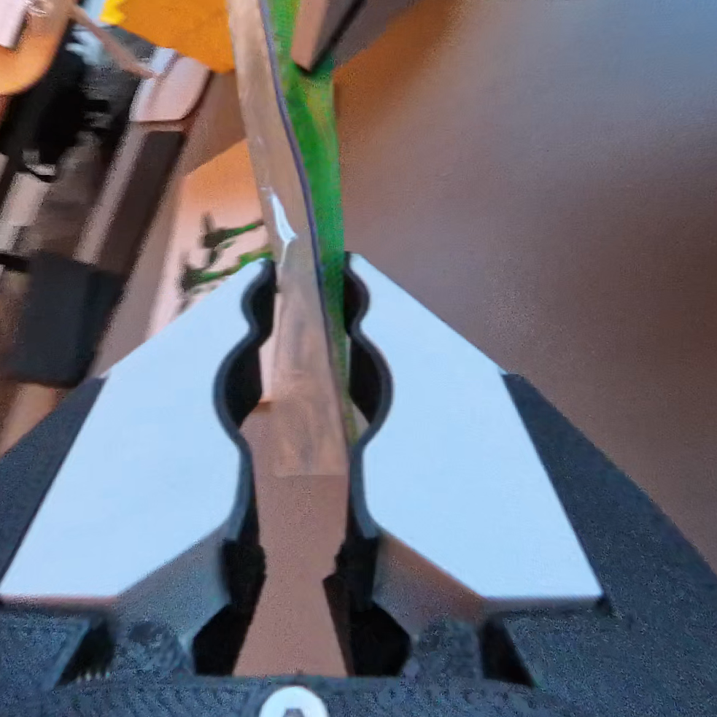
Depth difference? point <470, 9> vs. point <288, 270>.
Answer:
Around 143 mm deeper.
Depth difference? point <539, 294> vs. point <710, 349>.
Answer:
Around 42 mm deeper.
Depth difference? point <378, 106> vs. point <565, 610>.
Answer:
Around 244 mm deeper.
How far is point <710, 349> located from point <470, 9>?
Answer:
The distance is about 200 mm.
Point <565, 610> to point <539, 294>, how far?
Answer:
167 mm or so.
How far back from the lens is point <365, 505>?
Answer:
Looks like 76 mm.
